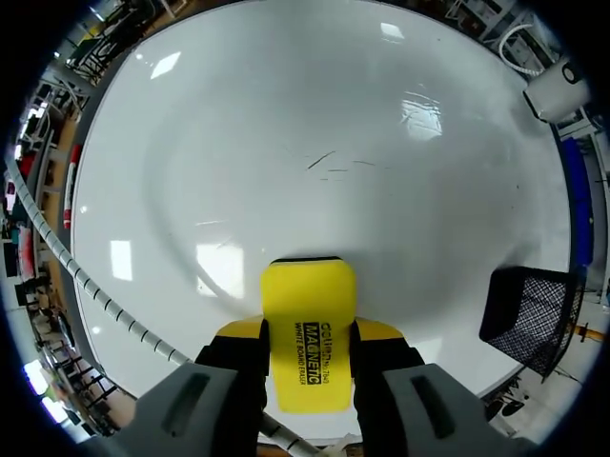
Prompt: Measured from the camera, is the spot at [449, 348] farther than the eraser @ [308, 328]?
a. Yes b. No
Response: a

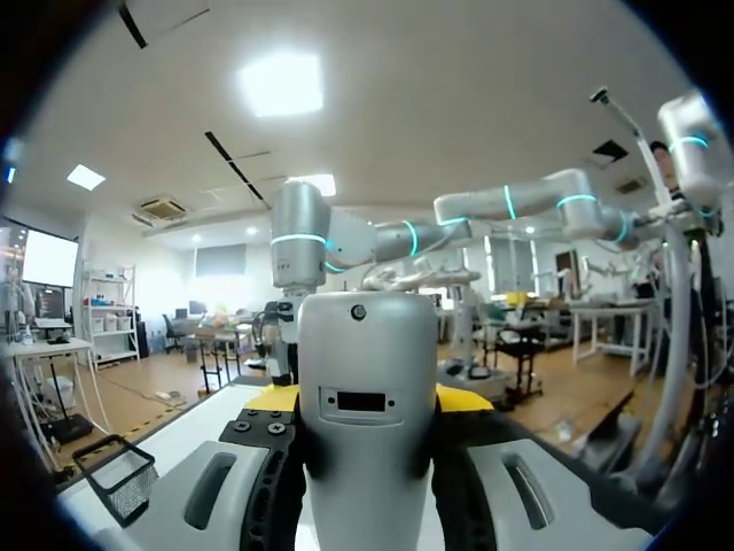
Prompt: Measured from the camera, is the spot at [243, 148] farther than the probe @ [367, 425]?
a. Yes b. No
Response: a

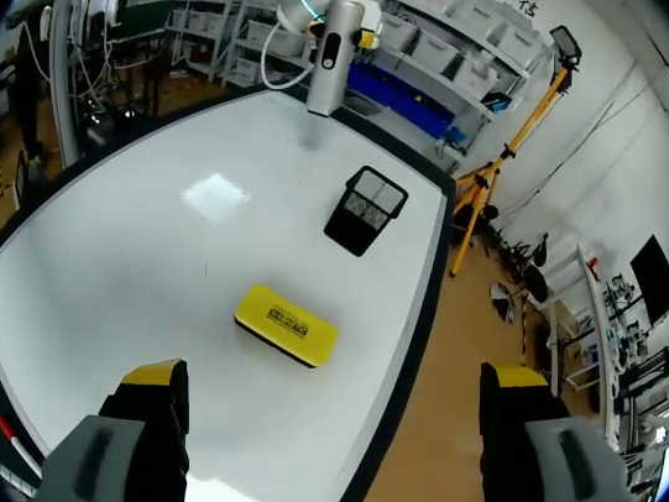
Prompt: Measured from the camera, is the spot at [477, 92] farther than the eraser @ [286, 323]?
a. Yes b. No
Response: a

